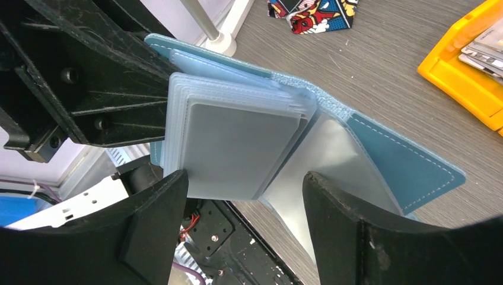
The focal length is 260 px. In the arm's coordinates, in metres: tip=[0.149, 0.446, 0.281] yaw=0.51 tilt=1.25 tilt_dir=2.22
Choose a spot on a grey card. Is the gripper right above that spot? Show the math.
Grey card: pixel (243, 151)
Spot straight below the gripper: (243, 176)
Error right in the picture ≈ 0.010 m
Error up in the picture ≈ 0.007 m
Picture right, in the arm's axes = (cos(yaw), sin(yaw)) = (cos(0.51), sin(0.51)) = (0.873, 0.488)
Picture up, in the arm's axes = (-sin(yaw), cos(yaw)) = (-0.488, 0.873)
Move = error right * picture right + error up * picture up = 0.010 * (0.873, 0.488) + 0.007 * (-0.488, 0.873) = (0.005, 0.011) m
Target = tip + move = (0.149, 0.446) + (0.005, 0.011) = (0.154, 0.457) m
Length of the move = sqrt(0.005^2 + 0.011^2) = 0.012 m
Lined up (within 0.02 m)? 0.012 < 0.02, so yes
